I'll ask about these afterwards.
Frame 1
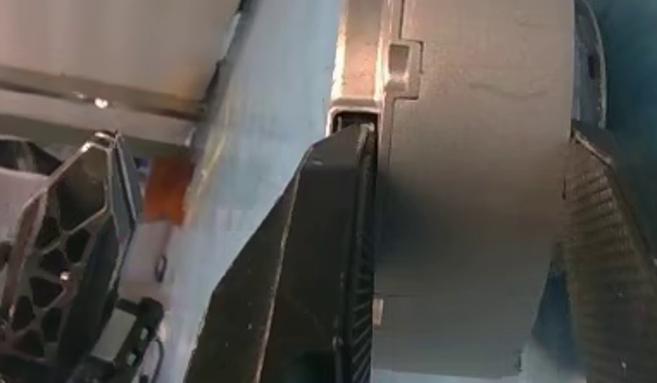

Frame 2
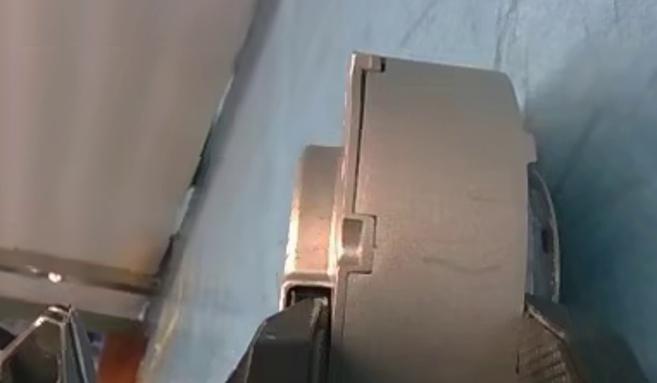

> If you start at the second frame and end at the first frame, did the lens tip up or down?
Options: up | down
down
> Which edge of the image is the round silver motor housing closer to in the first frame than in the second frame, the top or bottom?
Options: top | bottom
top
